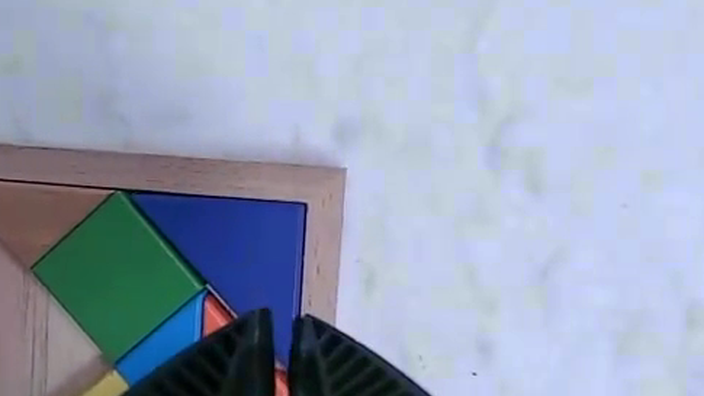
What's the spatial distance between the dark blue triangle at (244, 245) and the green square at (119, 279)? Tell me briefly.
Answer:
Estimated: 3.8 centimeters.
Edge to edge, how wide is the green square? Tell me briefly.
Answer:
Best guess: 3.6 centimeters.
